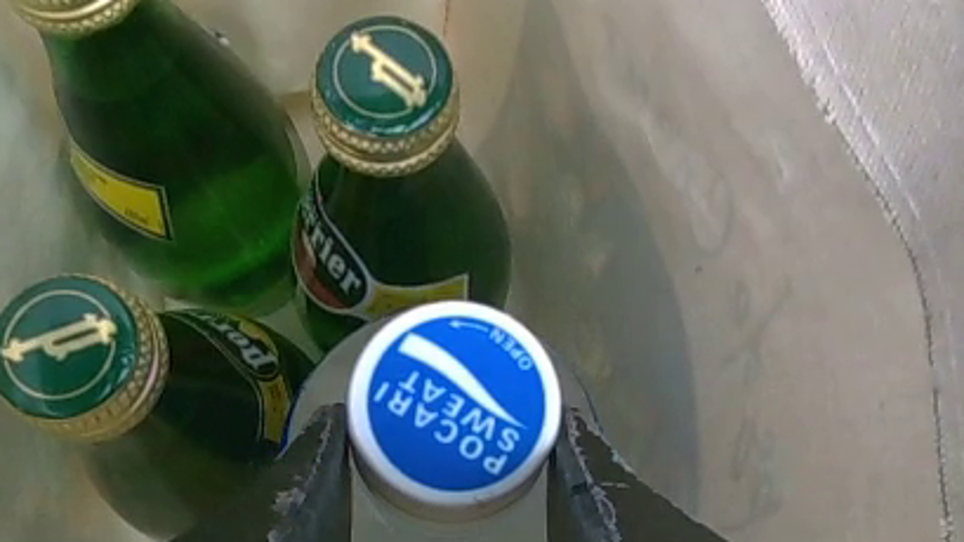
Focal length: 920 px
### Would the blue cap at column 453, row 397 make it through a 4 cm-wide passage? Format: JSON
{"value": true}

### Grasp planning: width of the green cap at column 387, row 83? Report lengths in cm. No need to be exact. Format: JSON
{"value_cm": 3}

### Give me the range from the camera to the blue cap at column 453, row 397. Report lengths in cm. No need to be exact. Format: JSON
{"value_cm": 13}

